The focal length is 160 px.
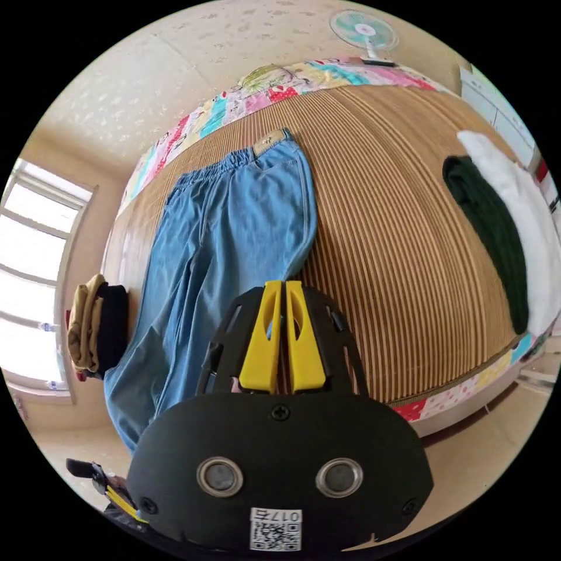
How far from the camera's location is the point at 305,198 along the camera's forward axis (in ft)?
0.783

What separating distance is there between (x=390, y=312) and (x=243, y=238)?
255 mm

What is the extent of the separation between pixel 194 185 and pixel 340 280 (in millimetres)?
445

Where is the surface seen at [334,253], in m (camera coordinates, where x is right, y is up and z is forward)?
(0.077, 0.044, 0.221)

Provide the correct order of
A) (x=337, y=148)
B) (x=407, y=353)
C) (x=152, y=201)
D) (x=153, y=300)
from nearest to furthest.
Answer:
(x=407, y=353) < (x=337, y=148) < (x=153, y=300) < (x=152, y=201)

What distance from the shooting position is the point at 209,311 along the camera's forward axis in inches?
10.27

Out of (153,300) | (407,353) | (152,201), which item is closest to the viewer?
(407,353)

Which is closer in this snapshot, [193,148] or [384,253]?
[384,253]

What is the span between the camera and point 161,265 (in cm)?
37.4

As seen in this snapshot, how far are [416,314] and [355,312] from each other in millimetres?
87

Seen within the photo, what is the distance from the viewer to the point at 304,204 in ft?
0.781

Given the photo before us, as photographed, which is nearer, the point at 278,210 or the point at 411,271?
the point at 411,271

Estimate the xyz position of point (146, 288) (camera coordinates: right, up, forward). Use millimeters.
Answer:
(-404, -9, 396)

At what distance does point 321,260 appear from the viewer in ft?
0.744

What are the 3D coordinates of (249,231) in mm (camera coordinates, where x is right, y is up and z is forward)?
(-53, 94, 272)

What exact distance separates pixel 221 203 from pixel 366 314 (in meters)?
0.345

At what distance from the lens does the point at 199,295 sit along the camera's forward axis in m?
0.270

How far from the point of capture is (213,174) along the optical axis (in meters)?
0.361

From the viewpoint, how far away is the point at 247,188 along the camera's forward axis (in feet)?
0.962

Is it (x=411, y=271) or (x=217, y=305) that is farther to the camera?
(x=217, y=305)

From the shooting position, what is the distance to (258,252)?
26.0cm

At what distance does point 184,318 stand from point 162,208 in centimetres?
45.3

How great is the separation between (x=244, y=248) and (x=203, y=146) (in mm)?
541
